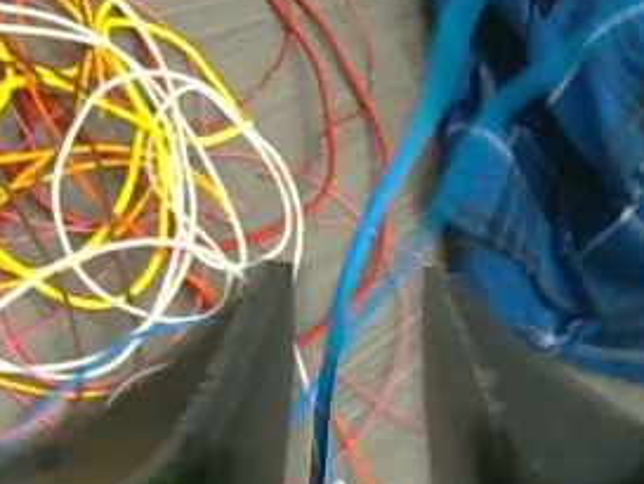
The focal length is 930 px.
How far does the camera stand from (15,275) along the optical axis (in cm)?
30.3

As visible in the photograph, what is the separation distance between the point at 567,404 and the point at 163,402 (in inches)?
1.53

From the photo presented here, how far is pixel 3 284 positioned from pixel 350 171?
17.5cm

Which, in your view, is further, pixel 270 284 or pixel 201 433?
pixel 270 284

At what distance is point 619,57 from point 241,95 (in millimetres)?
187

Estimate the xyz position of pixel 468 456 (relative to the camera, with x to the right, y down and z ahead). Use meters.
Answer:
(0.012, 0.018, 0.078)

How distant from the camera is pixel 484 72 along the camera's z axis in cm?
46.5

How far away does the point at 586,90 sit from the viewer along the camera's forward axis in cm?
43.6

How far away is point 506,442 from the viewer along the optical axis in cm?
7.8

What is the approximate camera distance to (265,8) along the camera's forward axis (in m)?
0.434

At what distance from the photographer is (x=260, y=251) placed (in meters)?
0.373

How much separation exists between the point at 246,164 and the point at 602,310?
19.2 centimetres

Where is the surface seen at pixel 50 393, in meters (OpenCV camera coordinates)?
(-0.084, 0.047, 0.298)

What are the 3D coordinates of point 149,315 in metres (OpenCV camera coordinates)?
(-0.057, 0.024, 0.317)

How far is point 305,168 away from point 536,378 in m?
0.314

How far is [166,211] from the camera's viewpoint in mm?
330

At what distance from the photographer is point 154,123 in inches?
12.93

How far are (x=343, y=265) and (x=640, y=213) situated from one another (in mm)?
153

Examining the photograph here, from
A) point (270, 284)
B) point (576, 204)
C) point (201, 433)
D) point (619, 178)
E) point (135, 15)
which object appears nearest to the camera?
point (201, 433)

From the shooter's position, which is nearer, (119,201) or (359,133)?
(119,201)

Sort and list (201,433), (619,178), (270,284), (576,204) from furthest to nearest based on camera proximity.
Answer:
1. (576,204)
2. (619,178)
3. (270,284)
4. (201,433)

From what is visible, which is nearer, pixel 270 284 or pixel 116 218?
pixel 270 284

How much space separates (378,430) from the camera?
37.3 cm
